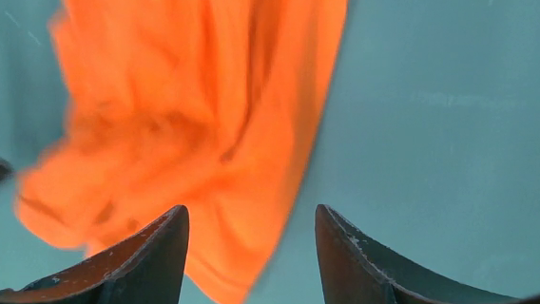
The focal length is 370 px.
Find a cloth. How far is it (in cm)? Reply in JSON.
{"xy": [198, 37], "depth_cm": 22.4}
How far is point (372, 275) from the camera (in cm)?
8.1
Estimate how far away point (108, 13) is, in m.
0.234
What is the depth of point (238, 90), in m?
0.226
